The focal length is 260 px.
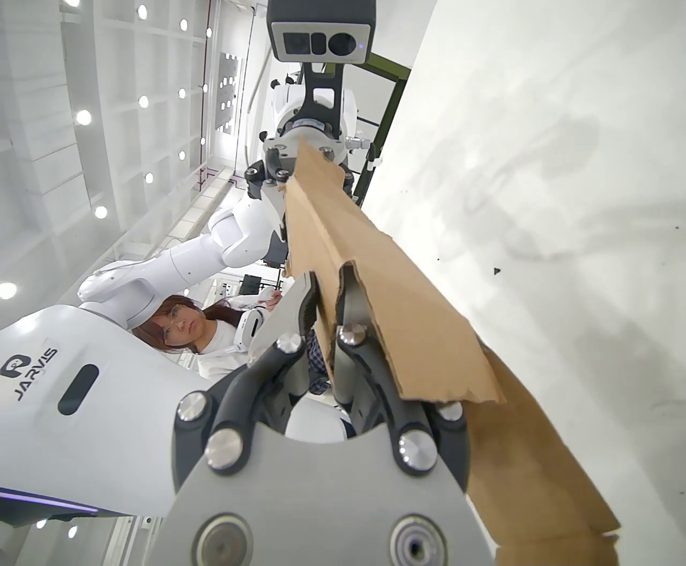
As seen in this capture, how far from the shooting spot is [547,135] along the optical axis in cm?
21.7

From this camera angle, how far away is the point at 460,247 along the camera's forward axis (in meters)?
0.31

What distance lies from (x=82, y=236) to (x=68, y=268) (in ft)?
1.77

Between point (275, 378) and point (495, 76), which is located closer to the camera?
point (275, 378)

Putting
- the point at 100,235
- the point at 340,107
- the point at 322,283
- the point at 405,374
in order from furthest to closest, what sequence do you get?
1. the point at 100,235
2. the point at 340,107
3. the point at 322,283
4. the point at 405,374

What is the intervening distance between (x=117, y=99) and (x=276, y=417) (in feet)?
17.95

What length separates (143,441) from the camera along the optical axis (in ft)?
1.05

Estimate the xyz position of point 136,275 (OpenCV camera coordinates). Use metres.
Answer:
(-0.399, 0.018, 0.482)

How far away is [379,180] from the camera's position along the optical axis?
60.8cm

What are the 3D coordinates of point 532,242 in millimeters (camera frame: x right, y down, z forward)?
(173, -21, 220)

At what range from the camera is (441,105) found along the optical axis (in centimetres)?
39.0

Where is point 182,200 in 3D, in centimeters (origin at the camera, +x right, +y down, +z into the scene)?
(-345.1, -145.4, 549.0)

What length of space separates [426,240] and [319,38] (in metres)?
0.29

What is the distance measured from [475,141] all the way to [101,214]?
5422 millimetres

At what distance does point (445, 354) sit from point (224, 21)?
699.0 centimetres

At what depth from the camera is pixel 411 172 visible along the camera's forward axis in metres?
0.46

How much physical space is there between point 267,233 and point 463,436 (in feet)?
1.44

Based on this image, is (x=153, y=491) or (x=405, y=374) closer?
(x=405, y=374)

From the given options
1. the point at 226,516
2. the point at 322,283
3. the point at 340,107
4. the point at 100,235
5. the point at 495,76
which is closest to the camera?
the point at 226,516

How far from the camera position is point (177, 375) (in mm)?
409

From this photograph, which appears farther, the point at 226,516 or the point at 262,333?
the point at 262,333

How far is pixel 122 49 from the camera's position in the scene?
11.059 ft

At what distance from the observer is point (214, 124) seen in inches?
218.36
